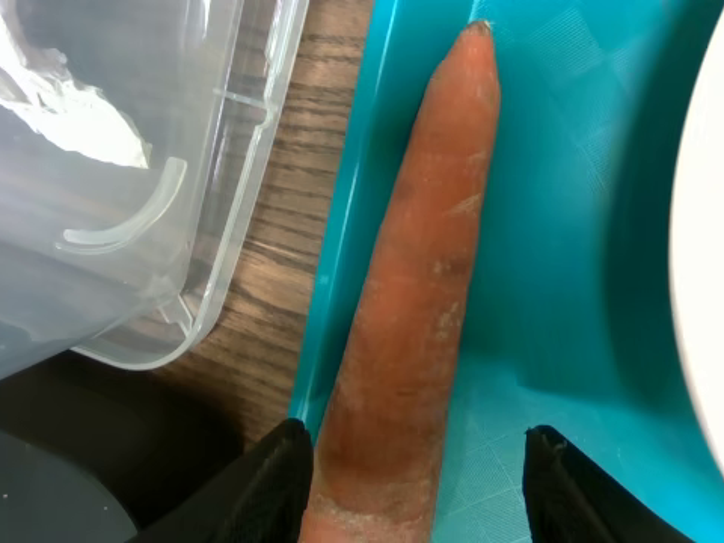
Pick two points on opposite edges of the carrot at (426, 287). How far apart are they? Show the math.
True span ≈ 2.0 cm
Edge pixels: (366, 277), (466, 294)
Span in the image = √((466 − 366)² + (294 − 277)²) = 101 px
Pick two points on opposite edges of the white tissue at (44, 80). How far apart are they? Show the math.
True span ≈ 1.6 cm
Edge pixels: (12, 110), (66, 60)
Span in the image = √((66 − 12)² + (110 − 60)²) = 74 px
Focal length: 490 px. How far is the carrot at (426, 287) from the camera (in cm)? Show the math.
Distance = focal length × true span / span in the image = 490 × 2.0 / 101 = 9.7 cm
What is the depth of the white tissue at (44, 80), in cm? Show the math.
Distance = focal length × true span / span in the image = 490 × 1.6 / 74 = 10.6 cm
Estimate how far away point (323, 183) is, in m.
0.12
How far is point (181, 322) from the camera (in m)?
0.12
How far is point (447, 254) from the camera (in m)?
0.09
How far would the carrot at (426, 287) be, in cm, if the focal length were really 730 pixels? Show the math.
Distance = focal length × true span / span in the image = 730 × 2.0 / 101 = 14.5 cm
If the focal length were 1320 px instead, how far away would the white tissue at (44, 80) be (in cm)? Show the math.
Distance = focal length × true span / span in the image = 1320 × 1.6 / 74 = 28.5 cm
